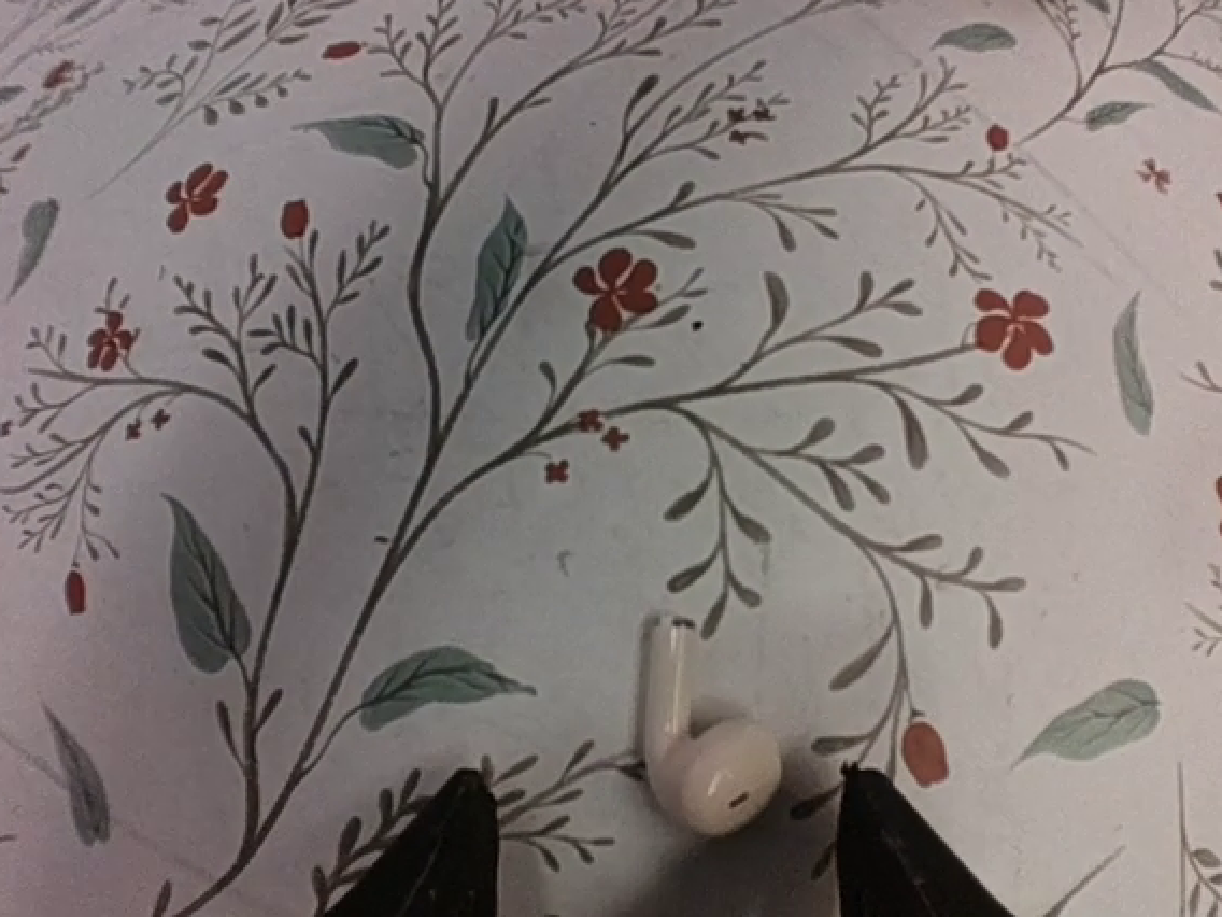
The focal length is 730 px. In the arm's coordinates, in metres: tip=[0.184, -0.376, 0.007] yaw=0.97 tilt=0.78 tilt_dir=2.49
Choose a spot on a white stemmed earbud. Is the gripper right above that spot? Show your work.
White stemmed earbud: pixel (713, 782)
Going straight down, the gripper lands at: (669, 805)
Gap right in the image: about 0.006 m
Gap up in the image: about 0.004 m
Image right, in the arm's axes = (cos(yaw), sin(yaw)) = (cos(0.97), sin(0.97)) = (0.565, 0.825)
Image up, in the arm's axes = (-sin(yaw), cos(yaw)) = (-0.825, 0.565)
Move = gap right * image right + gap up * image up = 0.006 * (0.565, 0.825) + 0.004 * (-0.825, 0.565) = (0.000, 0.007) m
Target = tip + move = (0.184, -0.376) + (0.000, 0.007) = (0.184, -0.369) m
Distance to move = sqrt(0.000^2 + 0.007^2) = 0.007 m
Lined up (within 0.02 m)? 0.007 < 0.02, so yes
